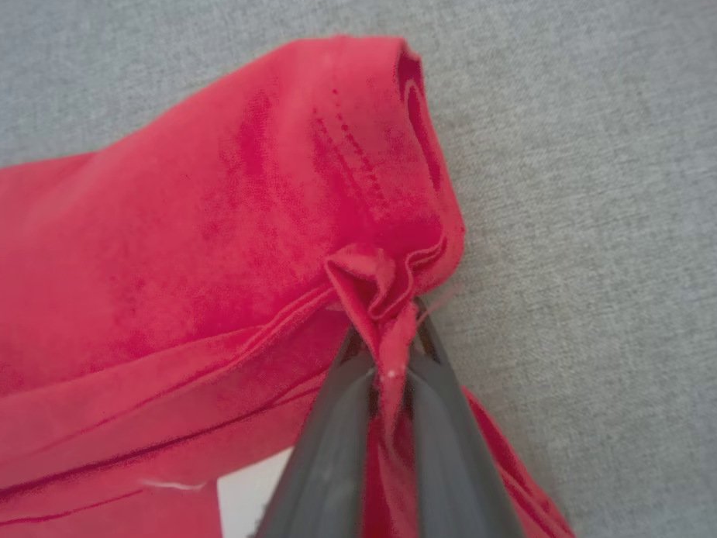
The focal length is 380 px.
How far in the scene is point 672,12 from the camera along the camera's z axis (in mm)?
96

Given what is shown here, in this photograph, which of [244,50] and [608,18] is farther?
[244,50]

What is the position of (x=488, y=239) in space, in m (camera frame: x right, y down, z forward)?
(0.034, -0.008, 0.097)

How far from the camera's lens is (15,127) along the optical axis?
134 millimetres

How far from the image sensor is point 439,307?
0.10 m

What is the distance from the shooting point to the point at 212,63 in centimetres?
12.1

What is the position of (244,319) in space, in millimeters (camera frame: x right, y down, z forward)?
(-31, 14, 109)

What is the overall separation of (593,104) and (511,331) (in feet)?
0.21

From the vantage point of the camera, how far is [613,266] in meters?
0.09

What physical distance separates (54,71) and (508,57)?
14.2cm

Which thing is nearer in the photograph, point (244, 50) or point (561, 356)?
point (561, 356)

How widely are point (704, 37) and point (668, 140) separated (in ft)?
0.11

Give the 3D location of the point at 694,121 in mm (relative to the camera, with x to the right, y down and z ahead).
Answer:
(87, -39, 90)

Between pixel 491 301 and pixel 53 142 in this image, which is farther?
pixel 53 142

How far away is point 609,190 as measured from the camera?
0.09 meters

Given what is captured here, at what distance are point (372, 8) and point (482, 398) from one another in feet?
0.37

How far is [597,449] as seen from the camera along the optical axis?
8.6cm

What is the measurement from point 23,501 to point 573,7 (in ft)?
0.71

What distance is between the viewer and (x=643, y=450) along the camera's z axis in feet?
0.28

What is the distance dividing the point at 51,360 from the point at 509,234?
137 millimetres

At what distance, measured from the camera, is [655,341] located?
8.6 cm
